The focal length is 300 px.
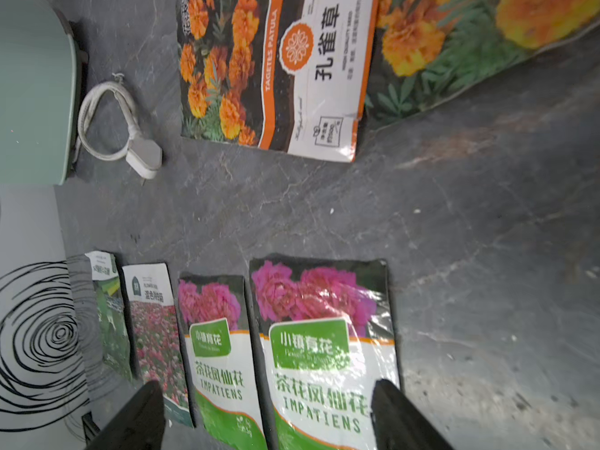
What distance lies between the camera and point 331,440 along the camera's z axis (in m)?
0.201

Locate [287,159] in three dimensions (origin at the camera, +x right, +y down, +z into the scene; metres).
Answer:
(-0.010, -0.040, 0.196)

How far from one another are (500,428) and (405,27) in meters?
0.172

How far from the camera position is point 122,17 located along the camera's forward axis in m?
0.299

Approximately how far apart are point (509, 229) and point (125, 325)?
1.441 ft

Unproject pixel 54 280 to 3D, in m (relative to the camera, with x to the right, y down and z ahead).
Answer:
(-0.536, 0.112, 0.602)

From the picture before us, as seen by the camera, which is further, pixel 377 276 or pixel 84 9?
pixel 84 9

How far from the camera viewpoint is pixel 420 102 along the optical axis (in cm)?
14.1

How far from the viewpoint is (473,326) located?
14.5 cm

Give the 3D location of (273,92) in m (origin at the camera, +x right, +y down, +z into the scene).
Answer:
(-0.018, -0.077, 0.186)

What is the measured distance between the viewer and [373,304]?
0.169 m

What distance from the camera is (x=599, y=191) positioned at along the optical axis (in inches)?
4.55

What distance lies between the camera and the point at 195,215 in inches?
10.45

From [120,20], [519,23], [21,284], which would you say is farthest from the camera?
[21,284]

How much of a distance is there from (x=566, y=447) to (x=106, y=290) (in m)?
0.488

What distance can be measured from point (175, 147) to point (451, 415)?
0.891 feet

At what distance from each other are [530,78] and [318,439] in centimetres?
21.7

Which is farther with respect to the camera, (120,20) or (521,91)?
(120,20)

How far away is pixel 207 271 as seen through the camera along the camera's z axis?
0.266 m

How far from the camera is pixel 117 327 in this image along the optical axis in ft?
1.373

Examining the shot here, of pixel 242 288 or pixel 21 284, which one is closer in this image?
pixel 242 288

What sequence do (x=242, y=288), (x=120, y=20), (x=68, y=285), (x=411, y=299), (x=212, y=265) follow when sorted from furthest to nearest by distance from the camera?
(x=68, y=285), (x=120, y=20), (x=212, y=265), (x=242, y=288), (x=411, y=299)

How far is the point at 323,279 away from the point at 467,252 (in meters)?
0.077
